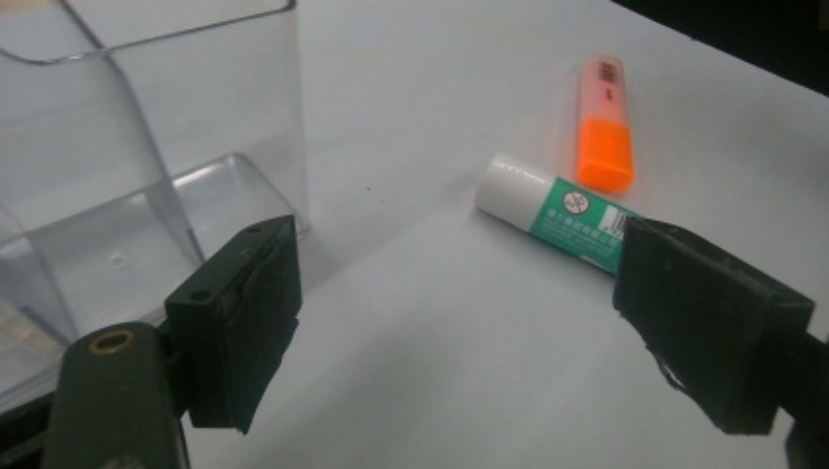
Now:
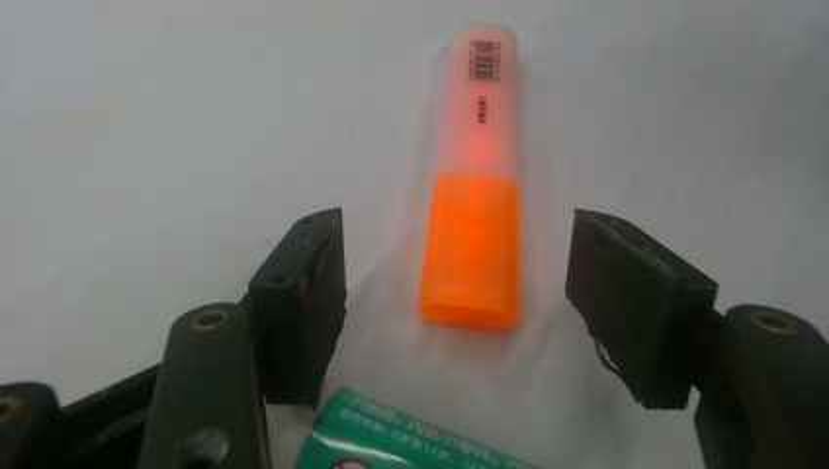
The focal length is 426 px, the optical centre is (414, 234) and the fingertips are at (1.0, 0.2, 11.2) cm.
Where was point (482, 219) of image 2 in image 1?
[613, 138]
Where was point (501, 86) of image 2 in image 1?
[618, 86]
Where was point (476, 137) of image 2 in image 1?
[606, 105]
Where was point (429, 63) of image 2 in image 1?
[565, 74]
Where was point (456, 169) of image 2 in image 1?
[597, 116]
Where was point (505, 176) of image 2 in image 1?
[623, 125]
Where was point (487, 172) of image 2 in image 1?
[614, 120]
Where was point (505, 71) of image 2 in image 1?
[619, 79]
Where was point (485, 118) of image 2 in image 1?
[611, 98]
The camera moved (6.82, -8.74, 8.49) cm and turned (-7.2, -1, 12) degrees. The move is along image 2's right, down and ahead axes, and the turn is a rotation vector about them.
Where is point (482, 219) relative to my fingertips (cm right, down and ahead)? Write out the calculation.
Match in image 1: (613, 138)
Lens distortion: small
With the camera's turn undone = (613, 138) rotated by (7.2, 1, -12) degrees = (600, 36)
Shift in y = 36 − 219 = -183 px
Pixels from centre = 36 − 234 = -198 px
Depth = (focal length × move down − pixels from centre × move ahead) / shift = (426 × (-8.74) − (-198) × 8.49) / (-183) = (-3723.24 − (-1681.02)) / (-183) = -2042.22 / (-183) = 11.2 cm
Right of the camera = (x − centre x) × depth / focal length = (482 − 414) × 11.2 / 426 = 1.8 cm
Down from the camera = (y − centre y) × depth / focal length = (219 − 234) × 11.2 / 426 = -0.4 cm
From the fingertips = (right, down, depth) − fingertips = (1.8, -0.4, 11.2) − (1.0, 0.2, 11.2) = (0.8, -0.6, 0.0) cm
Between the fingers? yes
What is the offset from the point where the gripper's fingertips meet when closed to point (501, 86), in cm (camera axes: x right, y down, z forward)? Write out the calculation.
Match in image 1: (618, 86)
Lens distortion: small
With the camera's turn undone = (618, 86) rotated by (7.2, 1, -12) degrees = (596, -22)
Shift in y = -22 − 86 = -108 px
Pixels from centre = -22 − 234 = -256 px
Depth = (focal length × move down − pixels from centre × move ahead) / shift = (426 × (-8.74) − (-256) × 8.49) / (-108) = (-3723.24 − (-2173.44)) / (-108) = -1549.8 / (-108) = 14.3 cm
Right of the camera = (x − centre x) × depth / focal length = (501 − 414) × 14.3 / 426 = 2.9 cm
Down from the camera = (y − centre y) × depth / focal length = (86 − 234) × 14.3 / 426 = -5.0 cm
From the fingertips = (right, down, depth) − fingertips = (2.9, -5.0, 14.3) − (1.0, 0.2, 11.2) = (1.9, -5.2, 3.1) cm
Between the fingers? no
